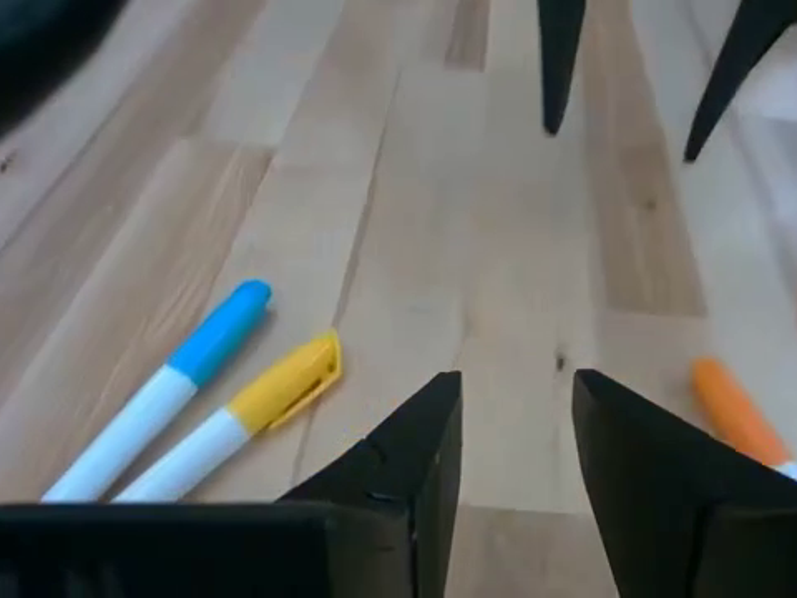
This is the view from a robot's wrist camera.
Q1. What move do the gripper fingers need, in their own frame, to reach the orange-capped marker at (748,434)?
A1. 0.070 metres right / 0.034 metres down / 0.038 metres forward.

